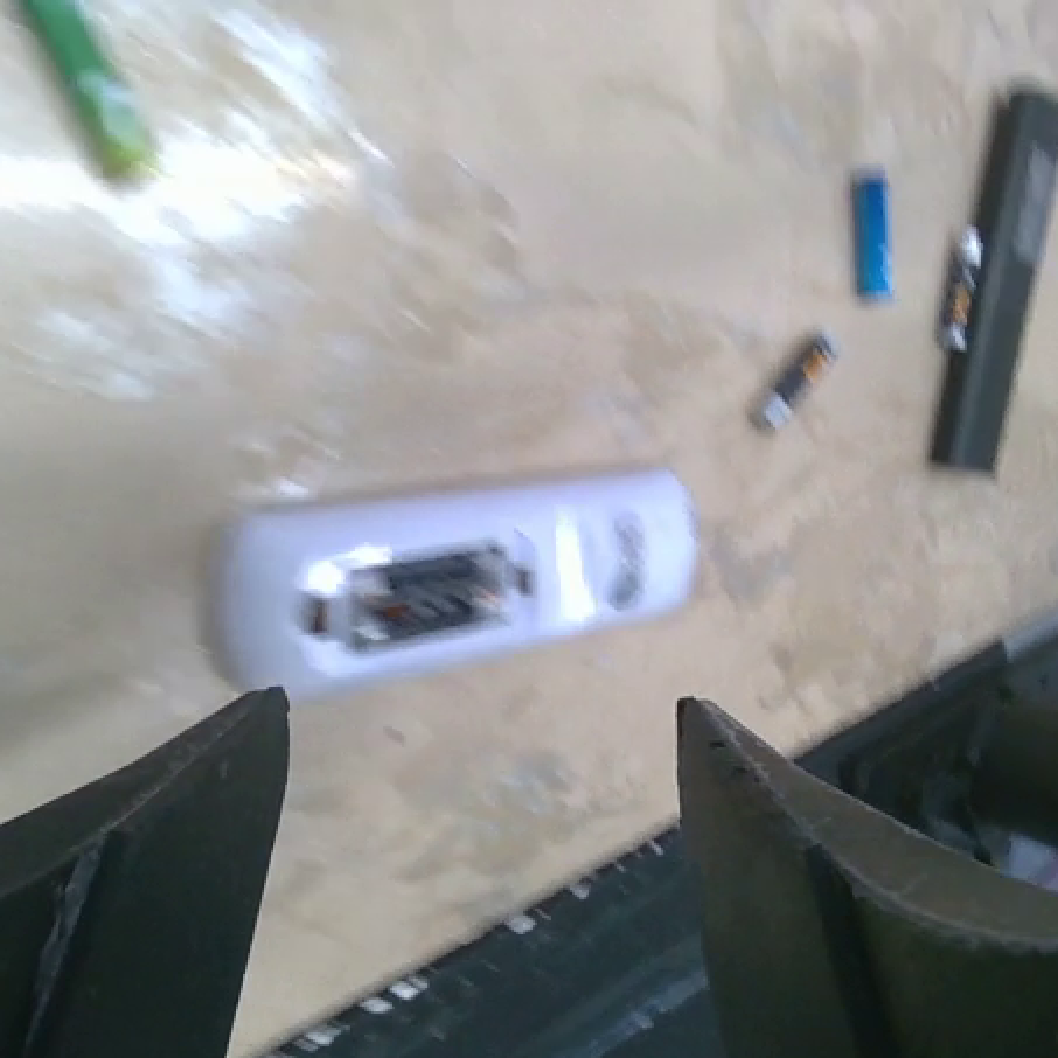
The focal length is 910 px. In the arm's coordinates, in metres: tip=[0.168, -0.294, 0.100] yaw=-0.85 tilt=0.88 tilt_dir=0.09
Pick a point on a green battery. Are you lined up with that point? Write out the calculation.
Green battery: pixel (101, 94)
Where the gripper would land if lowered straight down: (305, 631)
Gap right in the picture: about -0.034 m
Gap up in the picture: about 0.108 m
Picture right, in the arm's axes = (cos(yaw), sin(yaw)) = (cos(-0.85), sin(-0.85)) = (0.660, -0.751)
Picture up, in the arm's axes = (-sin(yaw), cos(yaw)) = (0.751, 0.660)
Move = gap right * picture right + gap up * picture up = -0.034 * (0.660, -0.751) + 0.108 * (0.751, 0.660) = (0.059, 0.097) m
New position = tip + move = (0.168, -0.294) + (0.059, 0.097) = (0.227, -0.197) m
Length of the move = sqrt(0.059^2 + 0.097^2) = 0.114 m
Lined up (within 0.02 m)? 0.114 >= 0.02, so no
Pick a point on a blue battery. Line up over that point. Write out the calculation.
Blue battery: pixel (869, 188)
Where the gripper would land if lowered straight down: (305, 631)
Gap right in the picture: about 0.214 m
Gap up in the picture: about 0.126 m
Picture right, in the arm's axes = (cos(yaw), sin(yaw)) = (cos(-0.85), sin(-0.85)) = (0.660, -0.751)
Picture up, in the arm's axes = (-sin(yaw), cos(yaw)) = (0.751, 0.660)
Move = gap right * picture right + gap up * picture up = 0.214 * (0.660, -0.751) + 0.126 * (0.751, 0.660) = (0.236, -0.078) m
New position = tip + move = (0.168, -0.294) + (0.236, -0.078) = (0.404, -0.372) m
Length of the move = sqrt(0.236^2 + (-0.078)^2) = 0.249 m
Lined up already (within 0.02 m)? 0.249 >= 0.02, so no
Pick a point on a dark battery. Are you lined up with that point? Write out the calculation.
Dark battery: pixel (818, 356)
Where the gripper would land if lowered straight down: (305, 631)
Gap right in the picture: about 0.190 m
Gap up in the picture: about 0.068 m
Picture right, in the arm's axes = (cos(yaw), sin(yaw)) = (cos(-0.85), sin(-0.85)) = (0.660, -0.751)
Picture up, in the arm's axes = (-sin(yaw), cos(yaw)) = (0.751, 0.660)
Move = gap right * picture right + gap up * picture up = 0.190 * (0.660, -0.751) + 0.068 * (0.751, 0.660) = (0.176, -0.098) m
New position = tip + move = (0.168, -0.294) + (0.176, -0.098) = (0.344, -0.392) m
Length of the move = sqrt(0.176^2 + (-0.098)^2) = 0.201 m
Lined up (within 0.02 m)? 0.201 >= 0.02, so no
